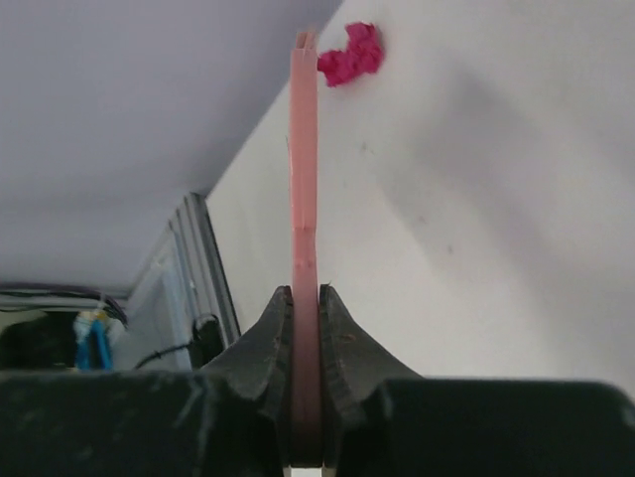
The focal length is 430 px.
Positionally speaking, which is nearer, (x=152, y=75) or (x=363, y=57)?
(x=363, y=57)

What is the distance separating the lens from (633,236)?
0.749ft

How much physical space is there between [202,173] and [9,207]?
0.861 feet

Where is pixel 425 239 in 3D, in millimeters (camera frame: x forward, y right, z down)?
(326, 81, 1)

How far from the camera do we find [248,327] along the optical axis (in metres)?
0.491

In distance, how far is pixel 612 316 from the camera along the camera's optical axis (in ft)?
0.757

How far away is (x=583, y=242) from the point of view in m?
0.246

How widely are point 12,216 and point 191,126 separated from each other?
0.932 ft

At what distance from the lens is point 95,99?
1.611 ft

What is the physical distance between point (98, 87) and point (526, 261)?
1.556 ft

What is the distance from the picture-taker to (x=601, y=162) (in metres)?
0.244

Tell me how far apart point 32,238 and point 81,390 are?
0.719 m

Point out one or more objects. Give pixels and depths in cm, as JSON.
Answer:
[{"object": "magenta scrap", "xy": [352, 54], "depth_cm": 38.7}]

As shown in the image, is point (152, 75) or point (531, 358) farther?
point (152, 75)

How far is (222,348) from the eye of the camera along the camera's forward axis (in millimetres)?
529

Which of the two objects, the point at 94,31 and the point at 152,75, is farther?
the point at 152,75

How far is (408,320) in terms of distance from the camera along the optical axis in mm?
329

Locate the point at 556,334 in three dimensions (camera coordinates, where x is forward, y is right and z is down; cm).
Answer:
(25.1, 14.0, 5.6)
